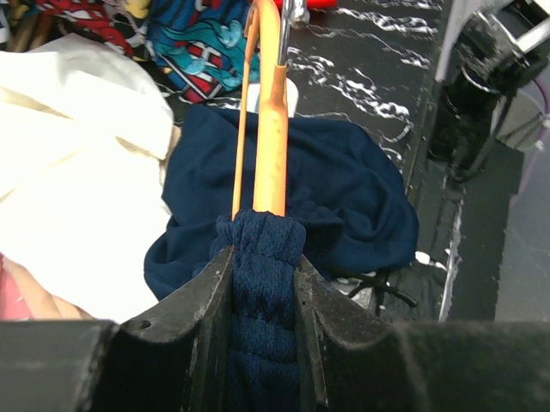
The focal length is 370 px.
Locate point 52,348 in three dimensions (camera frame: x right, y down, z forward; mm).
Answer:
(-19, 12, 31)

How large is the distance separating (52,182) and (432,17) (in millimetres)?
567

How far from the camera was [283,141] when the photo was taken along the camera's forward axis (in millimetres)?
140

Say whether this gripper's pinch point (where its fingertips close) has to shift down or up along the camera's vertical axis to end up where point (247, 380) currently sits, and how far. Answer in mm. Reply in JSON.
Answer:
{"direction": "down", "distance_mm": 29}

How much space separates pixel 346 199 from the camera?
421 millimetres

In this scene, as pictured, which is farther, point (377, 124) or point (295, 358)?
point (377, 124)

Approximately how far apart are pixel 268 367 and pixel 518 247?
0.430m

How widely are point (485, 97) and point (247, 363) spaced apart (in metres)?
0.455

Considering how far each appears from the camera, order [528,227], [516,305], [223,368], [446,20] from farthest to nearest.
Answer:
[446,20], [528,227], [516,305], [223,368]

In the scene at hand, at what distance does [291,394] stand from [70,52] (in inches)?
21.41

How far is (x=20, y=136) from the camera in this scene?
37.5 cm

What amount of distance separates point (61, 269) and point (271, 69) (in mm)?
310

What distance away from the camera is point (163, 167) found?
43.5cm

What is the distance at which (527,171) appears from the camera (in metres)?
0.463

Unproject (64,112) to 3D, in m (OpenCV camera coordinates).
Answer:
(-0.221, -0.098, 0.383)

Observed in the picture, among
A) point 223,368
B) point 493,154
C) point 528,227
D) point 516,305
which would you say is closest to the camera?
point 223,368

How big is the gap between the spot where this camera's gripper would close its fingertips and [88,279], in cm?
27.3

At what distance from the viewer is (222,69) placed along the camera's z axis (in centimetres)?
49.4

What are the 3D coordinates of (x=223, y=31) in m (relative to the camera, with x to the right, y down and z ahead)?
(-0.064, -0.219, 0.463)

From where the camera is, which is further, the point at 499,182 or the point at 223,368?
the point at 499,182

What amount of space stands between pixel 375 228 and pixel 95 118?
0.329 meters

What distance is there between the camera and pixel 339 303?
3.44 inches

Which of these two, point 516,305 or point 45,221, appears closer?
point 45,221

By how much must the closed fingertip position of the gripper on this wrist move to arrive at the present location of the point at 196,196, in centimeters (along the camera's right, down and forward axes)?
(-7.2, -2.8, 21.3)

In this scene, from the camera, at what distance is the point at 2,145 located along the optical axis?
374mm

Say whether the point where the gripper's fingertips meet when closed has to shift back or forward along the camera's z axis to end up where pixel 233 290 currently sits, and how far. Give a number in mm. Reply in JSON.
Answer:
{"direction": "back", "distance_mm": 37}

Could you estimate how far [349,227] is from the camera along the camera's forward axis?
0.412 meters
